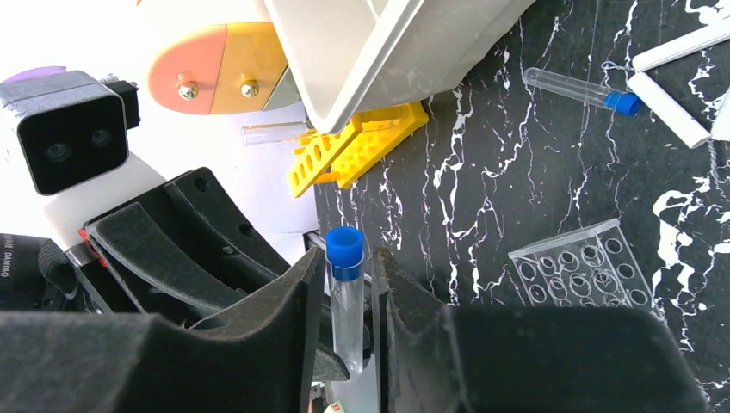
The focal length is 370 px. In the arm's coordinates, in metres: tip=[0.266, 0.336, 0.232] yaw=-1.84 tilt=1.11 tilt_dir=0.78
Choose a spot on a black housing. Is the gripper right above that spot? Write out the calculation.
Black housing: pixel (9, 258)
Spot straight below the gripper: (628, 172)
Error right in the image ≈ -0.115 m
Error up in the image ≈ -0.021 m
Image right, in the arm's axes = (cos(yaw), sin(yaw)) = (cos(-1.84), sin(-1.84)) = (-0.266, -0.964)
Image up, in the arm's axes = (-sin(yaw), cos(yaw)) = (0.964, -0.266)
Move = error right * image right + error up * image up = -0.115 * (-0.266, -0.964) + (-0.021) * (0.964, -0.266) = (0.010, 0.116) m
Target = tip + move = (0.266, 0.336) + (0.010, 0.116) = (0.276, 0.452) m
Distance to move = sqrt(0.010^2 + 0.116^2) = 0.116 m
Lined up (within 0.02 m)? 0.116 >= 0.02, so no
